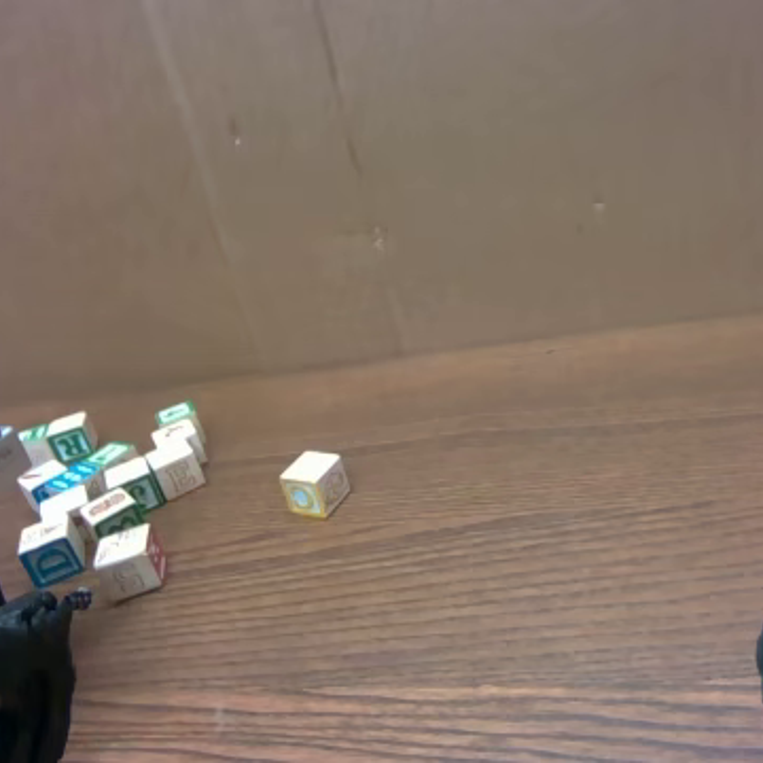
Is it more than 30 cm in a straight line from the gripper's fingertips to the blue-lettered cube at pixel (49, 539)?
yes
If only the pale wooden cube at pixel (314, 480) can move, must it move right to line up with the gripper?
yes
